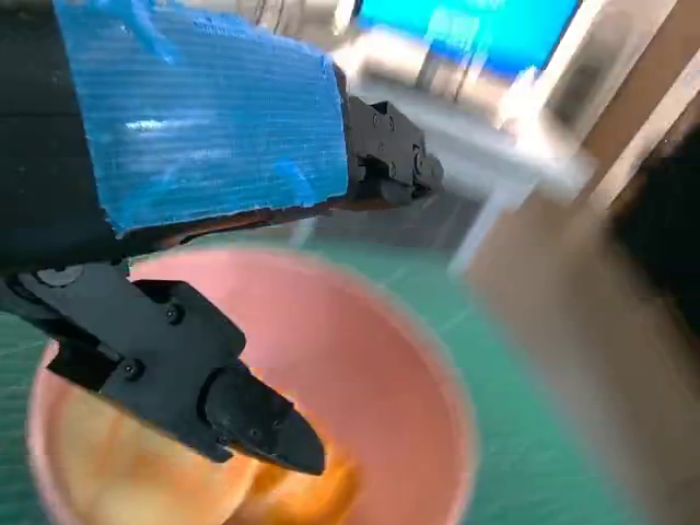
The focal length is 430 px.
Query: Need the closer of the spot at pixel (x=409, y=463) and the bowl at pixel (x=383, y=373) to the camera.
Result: spot at pixel (x=409, y=463)
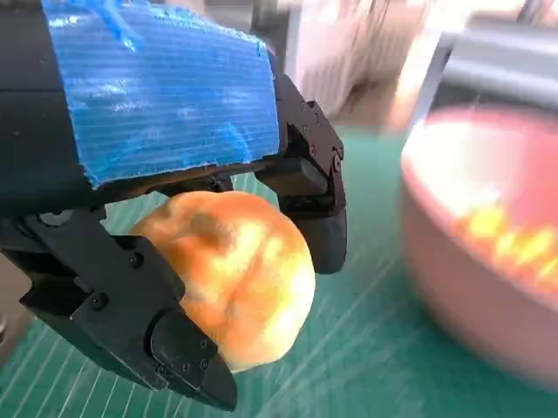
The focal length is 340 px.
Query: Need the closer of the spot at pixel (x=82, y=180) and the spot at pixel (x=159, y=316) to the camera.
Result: spot at pixel (x=82, y=180)
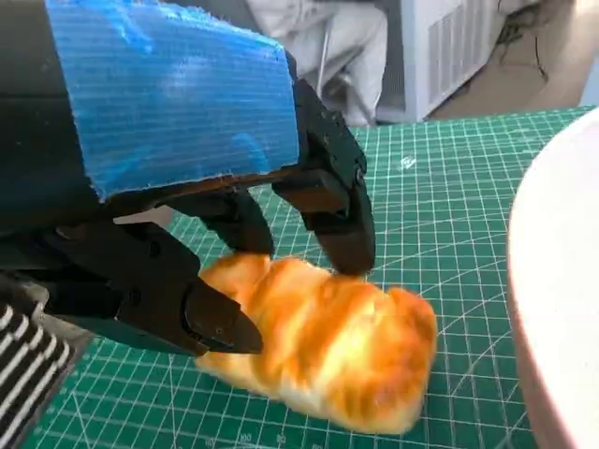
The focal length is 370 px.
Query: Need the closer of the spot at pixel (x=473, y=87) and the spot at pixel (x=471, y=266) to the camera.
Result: spot at pixel (x=471, y=266)
